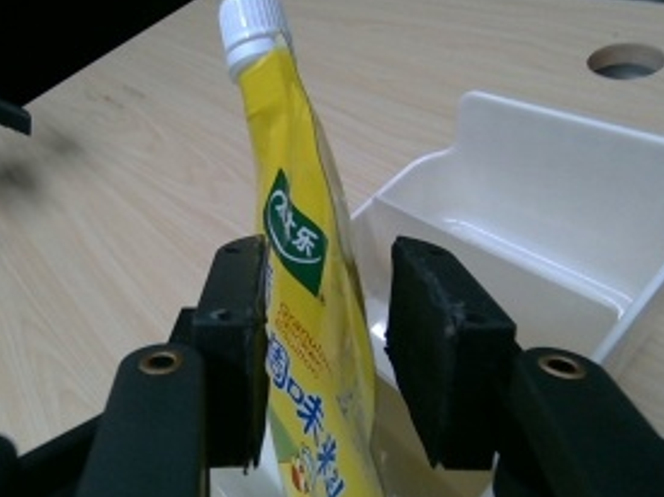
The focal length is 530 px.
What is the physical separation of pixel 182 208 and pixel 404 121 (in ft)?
0.619

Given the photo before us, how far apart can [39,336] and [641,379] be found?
14.14 inches

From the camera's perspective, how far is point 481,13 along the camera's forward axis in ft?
1.653

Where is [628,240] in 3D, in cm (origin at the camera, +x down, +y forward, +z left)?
(-0.4, 25.3, -13.4)

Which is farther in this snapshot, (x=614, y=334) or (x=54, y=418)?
(x=54, y=418)

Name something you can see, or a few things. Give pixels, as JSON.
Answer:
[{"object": "pouch", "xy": [298, 227]}]

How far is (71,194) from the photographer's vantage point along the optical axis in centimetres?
46.3

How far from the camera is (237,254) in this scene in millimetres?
92

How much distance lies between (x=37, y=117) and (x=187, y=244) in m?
0.358

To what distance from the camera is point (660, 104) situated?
371 mm

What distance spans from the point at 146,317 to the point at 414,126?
245 millimetres

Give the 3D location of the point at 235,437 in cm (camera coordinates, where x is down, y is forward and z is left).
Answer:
(2.7, 7.5, 1.4)

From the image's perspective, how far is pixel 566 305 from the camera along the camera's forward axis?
22.5 centimetres

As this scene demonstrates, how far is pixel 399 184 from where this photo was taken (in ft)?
0.984

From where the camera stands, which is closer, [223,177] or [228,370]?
[228,370]

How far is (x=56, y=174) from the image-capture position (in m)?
0.491

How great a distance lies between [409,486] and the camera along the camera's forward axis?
23.8 centimetres

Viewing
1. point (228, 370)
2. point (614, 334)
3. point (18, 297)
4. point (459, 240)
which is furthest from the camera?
point (18, 297)
